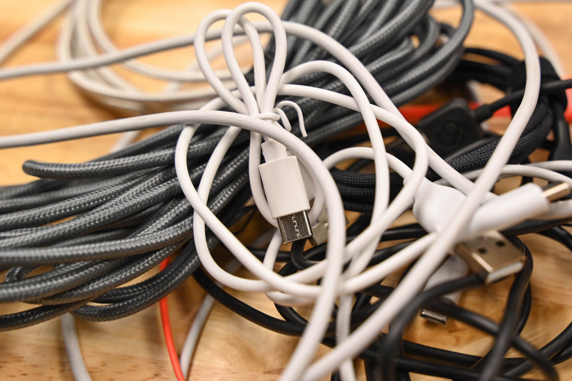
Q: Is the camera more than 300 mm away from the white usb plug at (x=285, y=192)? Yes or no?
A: no
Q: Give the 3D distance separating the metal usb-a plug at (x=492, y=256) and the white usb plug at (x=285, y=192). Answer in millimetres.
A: 54 mm
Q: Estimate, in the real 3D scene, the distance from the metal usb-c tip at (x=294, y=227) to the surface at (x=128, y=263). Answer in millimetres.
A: 48 mm
